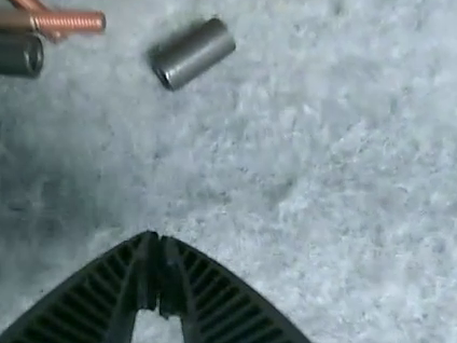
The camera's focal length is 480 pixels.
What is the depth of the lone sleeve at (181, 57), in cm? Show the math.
Real size ≈ 3.6 cm
Endpoints: (154, 74), (228, 29)
Size in pixels = √((228 − 154)² + (74 − 29)²) = 87 px
Depth = focal length × real size / size in pixels = 480 × 3.6 / 87 = 19.9 cm
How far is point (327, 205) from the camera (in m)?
0.199
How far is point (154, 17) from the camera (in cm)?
22.1
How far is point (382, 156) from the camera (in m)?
0.205
